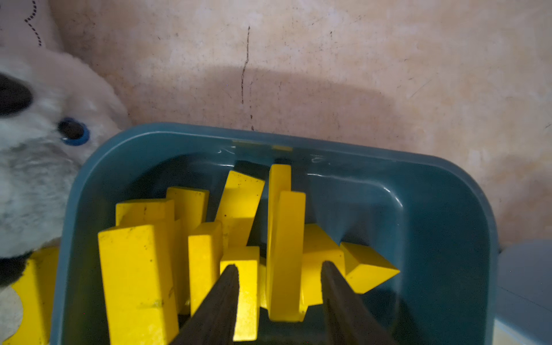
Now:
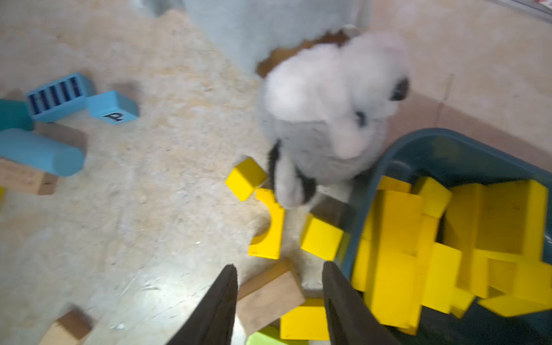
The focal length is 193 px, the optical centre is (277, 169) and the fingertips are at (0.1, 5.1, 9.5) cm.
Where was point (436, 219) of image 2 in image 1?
[210, 235]
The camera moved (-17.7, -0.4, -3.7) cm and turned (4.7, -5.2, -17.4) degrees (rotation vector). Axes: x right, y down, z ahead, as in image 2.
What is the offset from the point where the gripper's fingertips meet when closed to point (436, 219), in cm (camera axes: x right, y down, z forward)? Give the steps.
In image 1: (210, 235)
Lens distortion: small
Corrected for the turn = (210, 235) rotated by (-4.7, 5.2, 17.4) degrees = (209, 230)
Disparity in x = 209 - 436 = -227 px
Pixels from centre = 209 - 277 = -68 px
Depth = (focal length * move right - pixels from centre * move ahead) / disparity = (193 * (-17.7) - (-68) * (-3.7)) / (-227) = (-3416.1 - 251.6) / (-227) = -3667.7 / (-227) = 16.2 cm
Right of the camera ~ 13.3 cm
Down from the camera ~ 3.9 cm
Offset = (right, down, depth) - fingertips = (13.3, 3.9, 16.2) - (0.1, 5.1, 9.5) = (13.2, -1.2, 6.7) cm
Is that point where the fingertips would close? no
